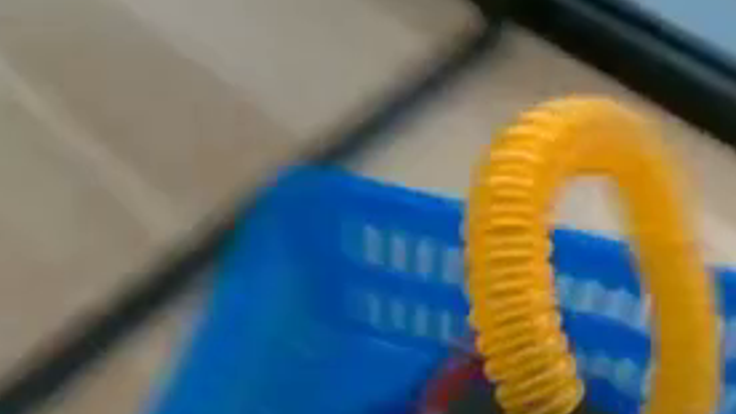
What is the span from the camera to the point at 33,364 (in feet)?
0.836

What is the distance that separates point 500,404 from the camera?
0.312ft

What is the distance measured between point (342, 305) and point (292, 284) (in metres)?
0.027

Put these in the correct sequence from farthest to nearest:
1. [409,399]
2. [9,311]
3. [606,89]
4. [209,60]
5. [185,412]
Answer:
[209,60] > [606,89] > [9,311] > [409,399] > [185,412]

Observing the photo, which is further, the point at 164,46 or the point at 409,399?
the point at 164,46

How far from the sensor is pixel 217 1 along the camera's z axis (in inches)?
14.19

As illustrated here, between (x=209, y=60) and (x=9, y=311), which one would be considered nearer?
(x=9, y=311)

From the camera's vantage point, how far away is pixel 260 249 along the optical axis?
0.684ft

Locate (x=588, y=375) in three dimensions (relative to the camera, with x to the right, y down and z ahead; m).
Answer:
(0.059, 0.045, 0.224)

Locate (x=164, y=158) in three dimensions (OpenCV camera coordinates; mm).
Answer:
(-69, -16, 307)

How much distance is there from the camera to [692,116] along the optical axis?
0.301 m

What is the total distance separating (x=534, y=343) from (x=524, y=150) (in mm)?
22

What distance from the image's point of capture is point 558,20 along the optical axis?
326 mm

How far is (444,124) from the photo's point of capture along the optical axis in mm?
310

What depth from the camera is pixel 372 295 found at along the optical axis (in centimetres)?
23.9

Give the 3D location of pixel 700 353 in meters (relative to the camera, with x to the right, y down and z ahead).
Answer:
(0.044, 0.020, 0.111)

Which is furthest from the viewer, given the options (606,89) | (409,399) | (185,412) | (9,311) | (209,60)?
(209,60)

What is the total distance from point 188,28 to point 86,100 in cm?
5.0

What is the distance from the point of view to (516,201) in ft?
0.315

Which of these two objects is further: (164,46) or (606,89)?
(164,46)

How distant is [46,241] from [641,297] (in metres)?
0.187

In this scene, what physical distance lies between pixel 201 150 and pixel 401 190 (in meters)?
0.114
